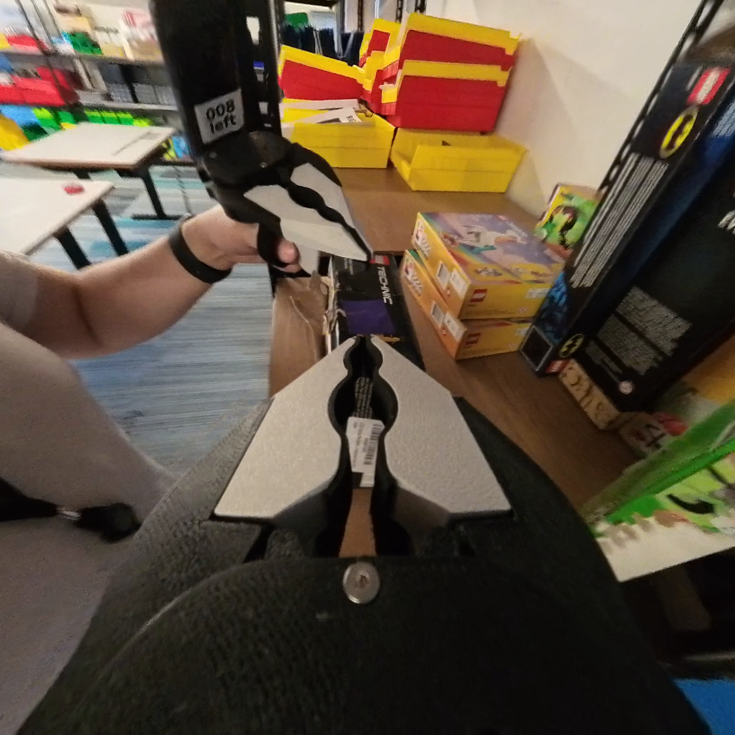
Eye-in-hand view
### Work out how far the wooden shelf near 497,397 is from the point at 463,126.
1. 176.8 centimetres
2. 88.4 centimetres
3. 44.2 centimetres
2

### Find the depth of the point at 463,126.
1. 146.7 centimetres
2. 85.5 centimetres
2

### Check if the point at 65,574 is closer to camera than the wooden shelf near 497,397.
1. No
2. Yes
2

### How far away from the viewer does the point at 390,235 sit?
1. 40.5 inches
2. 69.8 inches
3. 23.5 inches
3

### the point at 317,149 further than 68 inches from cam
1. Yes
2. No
2

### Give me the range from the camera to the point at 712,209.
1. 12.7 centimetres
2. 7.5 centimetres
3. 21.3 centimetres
3

